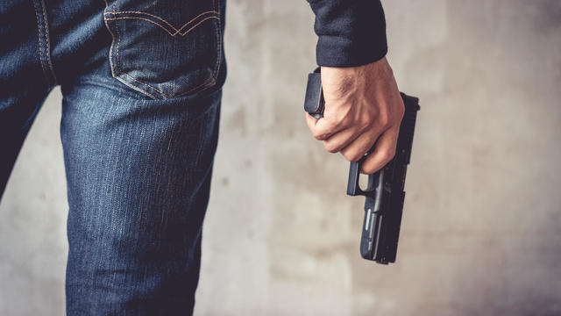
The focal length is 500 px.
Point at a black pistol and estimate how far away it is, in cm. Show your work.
Location: (378, 182)
Endpoints: (318, 68), (394, 261)
Size in pixels = √((394 − 318)² + (261 − 68)²) = 207 px
Physical size ≈ 21.0 cm
Depth = focal length × physical size / size in pixels = 500 × 21.0 / 207 = 50.7 cm
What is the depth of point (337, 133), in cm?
41.7
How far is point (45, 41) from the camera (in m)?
0.362
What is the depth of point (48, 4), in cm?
35.8
